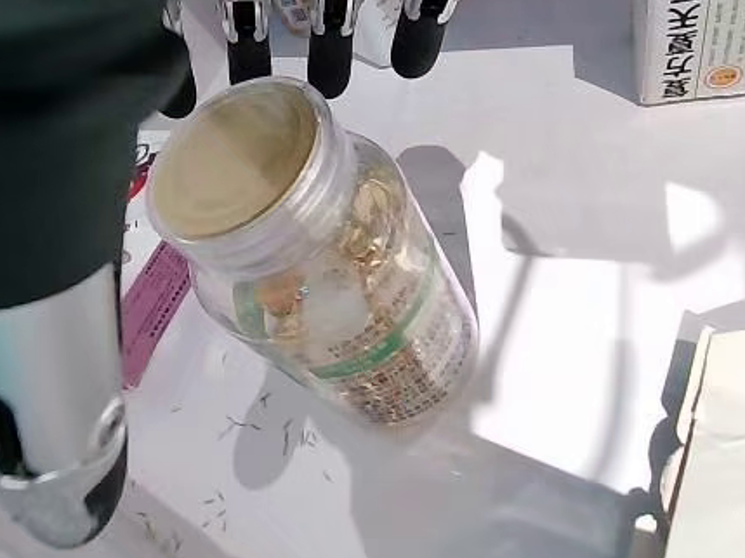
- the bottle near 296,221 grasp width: 51mm
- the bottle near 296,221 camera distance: 101mm
